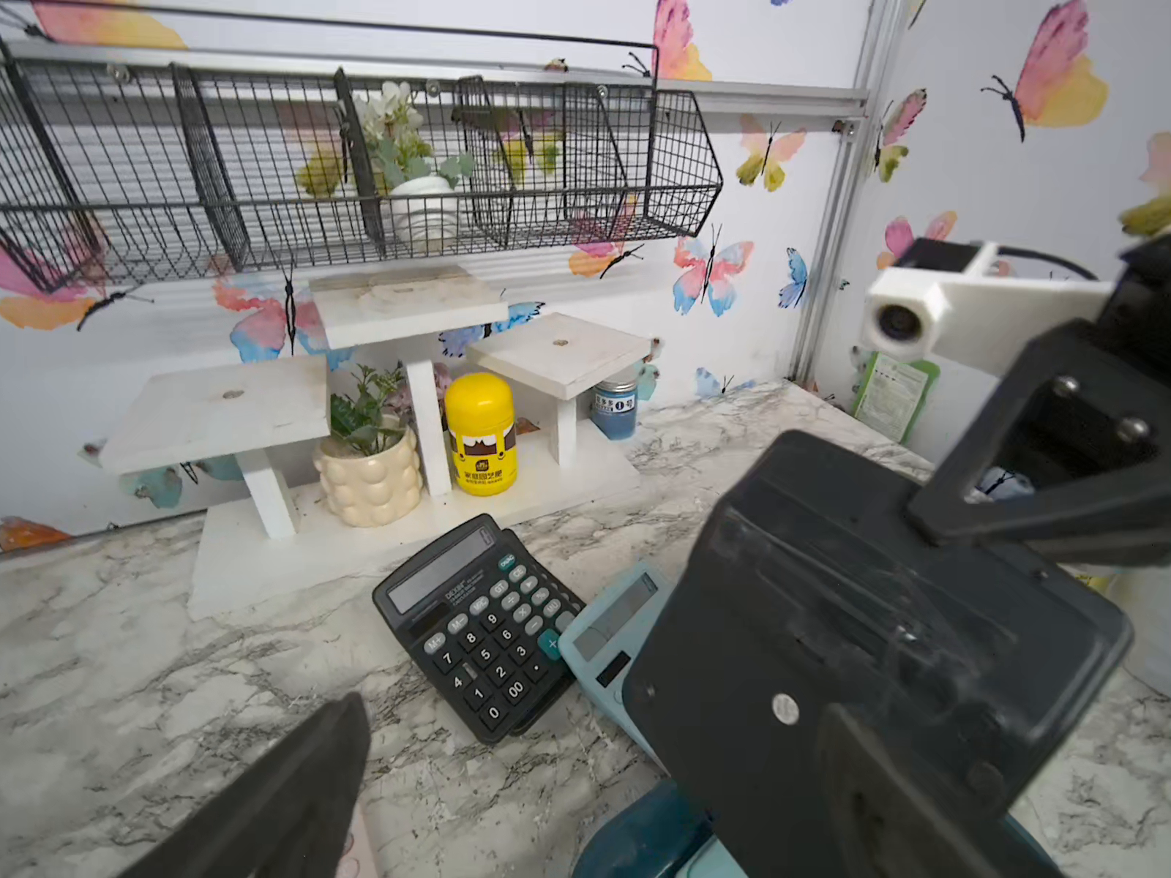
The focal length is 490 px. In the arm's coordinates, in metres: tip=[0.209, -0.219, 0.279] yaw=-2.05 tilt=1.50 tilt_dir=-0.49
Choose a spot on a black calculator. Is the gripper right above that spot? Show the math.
Black calculator: pixel (473, 605)
Spot straight below the gripper: below the image
Error right in the image: about -0.081 m
Error up in the image: about 0.225 m
Image right, in the arm's axes = (cos(yaw), sin(yaw)) = (cos(-2.05), sin(-2.05)) = (-0.461, -0.887)
Image up, in the arm's axes = (-sin(yaw), cos(yaw)) = (0.887, -0.461)
Move = error right * image right + error up * image up = -0.081 * (-0.461, -0.887) + 0.225 * (0.887, -0.461) = (0.237, -0.032) m
New position = tip + move = (0.209, -0.219) + (0.237, -0.032) = (0.446, -0.251) m
Length of the move = sqrt(0.237^2 + (-0.032)^2) = 0.239 m
Lined up (within 0.02 m)? 0.239 >= 0.02, so no
